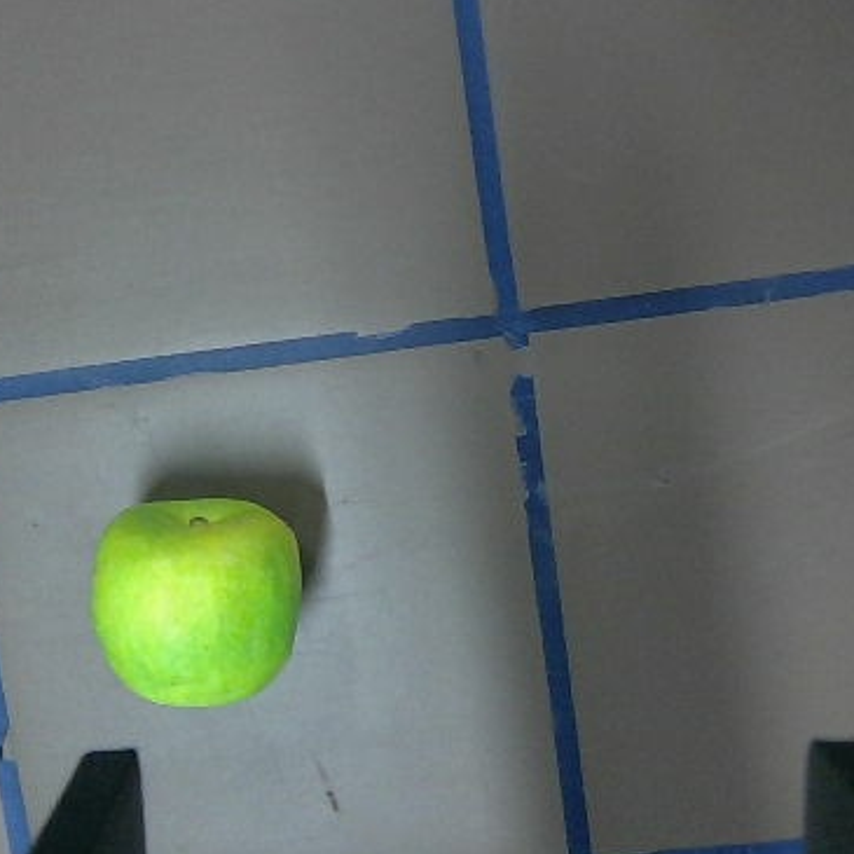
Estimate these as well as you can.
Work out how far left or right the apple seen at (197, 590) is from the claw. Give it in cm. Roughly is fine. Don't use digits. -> Eight centimetres to the left
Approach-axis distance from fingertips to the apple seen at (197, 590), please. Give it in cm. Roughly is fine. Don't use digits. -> Twenty-two centimetres
